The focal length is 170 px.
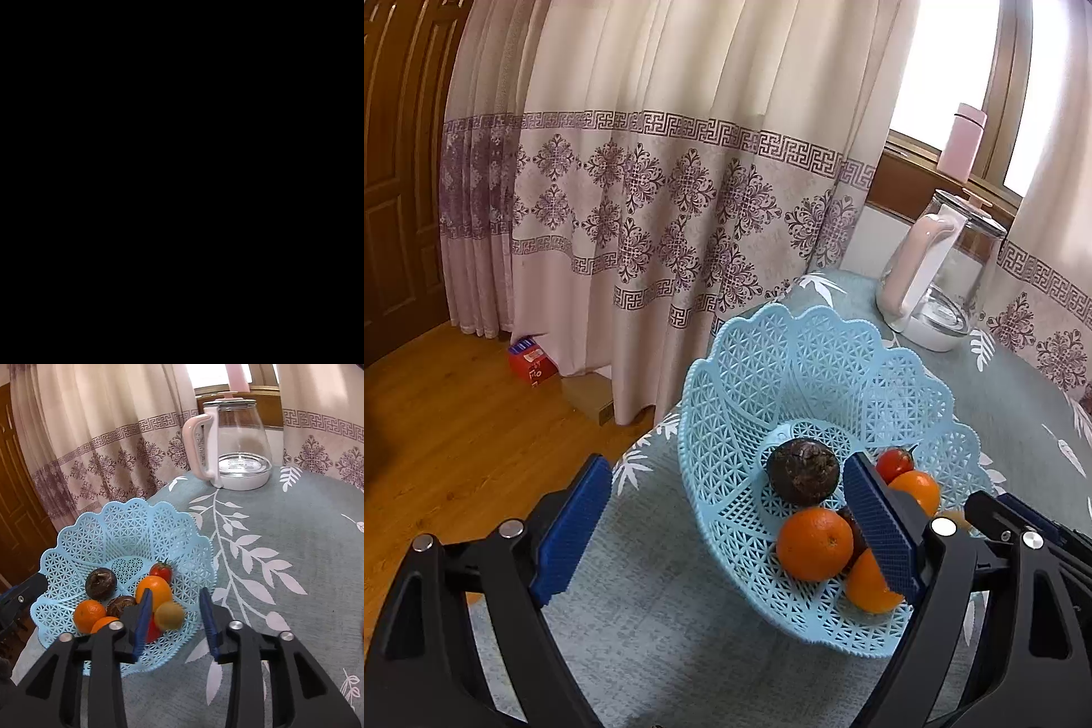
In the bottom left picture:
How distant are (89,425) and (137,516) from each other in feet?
2.044

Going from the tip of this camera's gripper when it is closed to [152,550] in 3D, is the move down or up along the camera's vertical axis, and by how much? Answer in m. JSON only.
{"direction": "up", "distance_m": 0.033}

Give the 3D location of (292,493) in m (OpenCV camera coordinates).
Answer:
(0.224, -0.106, 0.283)

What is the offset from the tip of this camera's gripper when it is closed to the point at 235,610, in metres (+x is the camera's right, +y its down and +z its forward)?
(0.058, 0.028, 0.035)

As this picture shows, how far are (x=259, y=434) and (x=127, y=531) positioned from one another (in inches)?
12.55

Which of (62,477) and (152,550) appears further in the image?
(62,477)

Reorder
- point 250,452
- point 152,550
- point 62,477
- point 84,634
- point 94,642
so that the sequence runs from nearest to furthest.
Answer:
1. point 94,642
2. point 84,634
3. point 152,550
4. point 250,452
5. point 62,477

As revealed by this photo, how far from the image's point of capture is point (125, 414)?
0.476 m

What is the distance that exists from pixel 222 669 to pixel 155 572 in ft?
0.397

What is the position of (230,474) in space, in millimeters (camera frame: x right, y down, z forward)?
(100, -147, 321)

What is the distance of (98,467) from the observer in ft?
2.573

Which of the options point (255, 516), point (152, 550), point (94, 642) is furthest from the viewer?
point (255, 516)

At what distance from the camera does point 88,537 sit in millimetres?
225

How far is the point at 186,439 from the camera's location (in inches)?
10.18

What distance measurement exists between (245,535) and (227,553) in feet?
0.140

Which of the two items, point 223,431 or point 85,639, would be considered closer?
point 85,639

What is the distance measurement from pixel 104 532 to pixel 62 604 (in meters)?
0.120

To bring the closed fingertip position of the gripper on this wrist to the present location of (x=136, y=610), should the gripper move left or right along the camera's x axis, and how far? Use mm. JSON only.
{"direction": "left", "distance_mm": 22}

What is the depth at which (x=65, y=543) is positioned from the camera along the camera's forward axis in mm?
203

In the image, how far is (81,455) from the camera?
0.712m

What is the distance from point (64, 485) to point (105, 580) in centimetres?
127.2

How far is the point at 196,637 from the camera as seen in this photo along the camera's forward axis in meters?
0.151

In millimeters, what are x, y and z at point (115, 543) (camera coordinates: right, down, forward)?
(-96, -4, 237)

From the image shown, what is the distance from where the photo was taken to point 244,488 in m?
0.321

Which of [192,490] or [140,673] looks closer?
[140,673]

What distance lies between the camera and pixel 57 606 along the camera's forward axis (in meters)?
0.162

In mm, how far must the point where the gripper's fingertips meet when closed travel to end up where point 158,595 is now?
31
